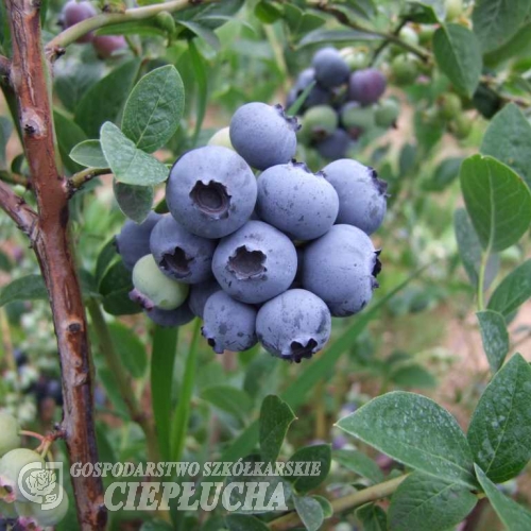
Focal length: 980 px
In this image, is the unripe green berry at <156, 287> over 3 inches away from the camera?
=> Yes
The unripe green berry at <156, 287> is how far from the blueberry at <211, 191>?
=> Straight line: 1.1 inches.
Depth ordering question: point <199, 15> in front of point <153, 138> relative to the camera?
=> No
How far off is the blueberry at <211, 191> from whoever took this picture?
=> The blueberry at <211, 191> sits about 7.4 inches away.
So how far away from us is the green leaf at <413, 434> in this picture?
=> I'd estimate 7.4 inches.
